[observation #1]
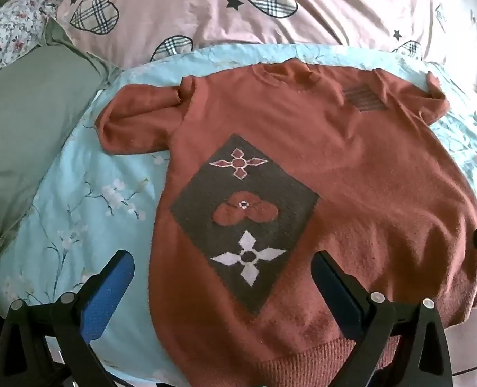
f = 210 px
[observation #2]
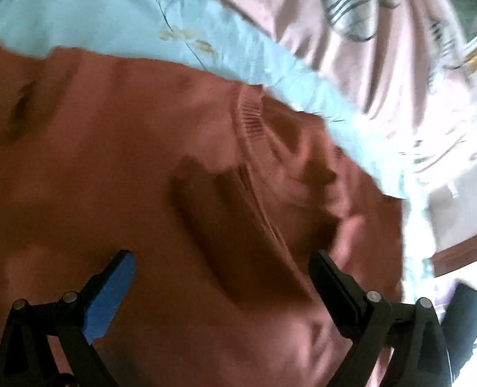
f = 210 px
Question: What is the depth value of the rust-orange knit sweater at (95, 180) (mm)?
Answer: 103

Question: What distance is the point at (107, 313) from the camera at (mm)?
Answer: 68

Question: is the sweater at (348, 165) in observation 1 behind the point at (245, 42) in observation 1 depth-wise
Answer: No.

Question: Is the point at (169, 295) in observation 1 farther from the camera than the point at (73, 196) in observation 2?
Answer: Yes.

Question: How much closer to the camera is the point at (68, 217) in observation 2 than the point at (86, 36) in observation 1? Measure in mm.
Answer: 310

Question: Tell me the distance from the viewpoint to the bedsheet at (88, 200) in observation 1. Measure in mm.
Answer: 273

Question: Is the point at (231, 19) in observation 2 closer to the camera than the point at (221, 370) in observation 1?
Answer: No.

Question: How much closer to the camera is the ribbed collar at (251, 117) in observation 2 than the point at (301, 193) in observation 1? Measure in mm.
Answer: 64

